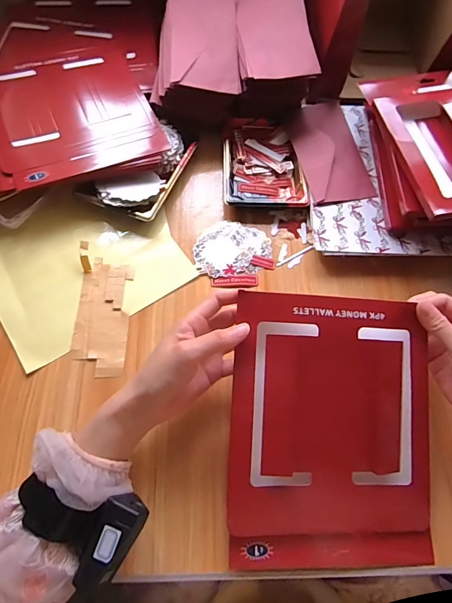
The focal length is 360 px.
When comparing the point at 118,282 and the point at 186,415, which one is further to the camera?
the point at 118,282

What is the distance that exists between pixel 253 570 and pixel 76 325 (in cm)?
30.3

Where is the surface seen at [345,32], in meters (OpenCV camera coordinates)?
(0.161, -0.360, 0.488)

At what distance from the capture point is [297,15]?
510 mm

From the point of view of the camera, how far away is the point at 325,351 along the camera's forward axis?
13.47 inches

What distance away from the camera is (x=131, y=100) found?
509mm

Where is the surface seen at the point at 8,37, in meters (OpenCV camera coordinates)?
(-0.336, -0.408, 0.563)

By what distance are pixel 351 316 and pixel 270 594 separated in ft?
1.14

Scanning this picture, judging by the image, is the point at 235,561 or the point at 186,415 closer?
the point at 235,561

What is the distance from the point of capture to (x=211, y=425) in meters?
0.38

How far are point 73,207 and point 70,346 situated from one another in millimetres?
188

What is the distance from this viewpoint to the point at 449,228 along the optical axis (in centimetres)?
46.7

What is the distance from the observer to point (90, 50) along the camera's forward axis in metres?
0.56

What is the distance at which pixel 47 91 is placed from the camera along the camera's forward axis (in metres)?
0.51

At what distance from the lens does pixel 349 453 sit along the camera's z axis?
342 millimetres

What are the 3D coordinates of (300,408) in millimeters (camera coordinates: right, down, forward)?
(69, 99, 338)

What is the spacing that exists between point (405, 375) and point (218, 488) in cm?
21.4

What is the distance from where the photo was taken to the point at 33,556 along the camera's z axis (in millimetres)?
273

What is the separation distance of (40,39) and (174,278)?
45.1 centimetres

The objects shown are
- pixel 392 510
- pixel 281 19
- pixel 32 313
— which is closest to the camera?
pixel 392 510

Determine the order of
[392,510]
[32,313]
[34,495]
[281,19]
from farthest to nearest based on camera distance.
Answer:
[281,19], [32,313], [392,510], [34,495]

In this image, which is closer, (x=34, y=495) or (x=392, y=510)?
(x=34, y=495)

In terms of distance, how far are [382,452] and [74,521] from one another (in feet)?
0.91
